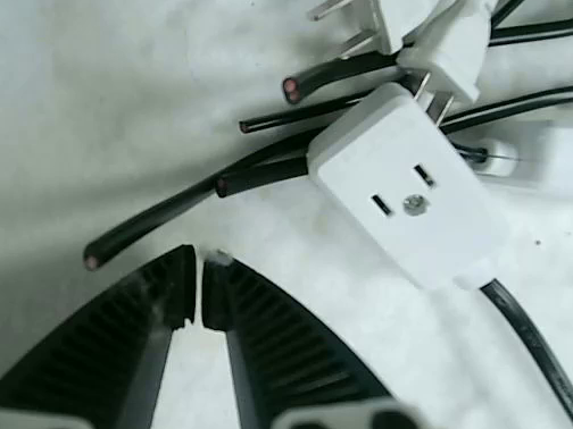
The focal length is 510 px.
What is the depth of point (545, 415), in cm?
15.0
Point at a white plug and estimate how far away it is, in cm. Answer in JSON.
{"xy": [383, 161], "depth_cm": 11.9}
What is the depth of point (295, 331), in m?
0.098
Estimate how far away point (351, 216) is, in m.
0.126
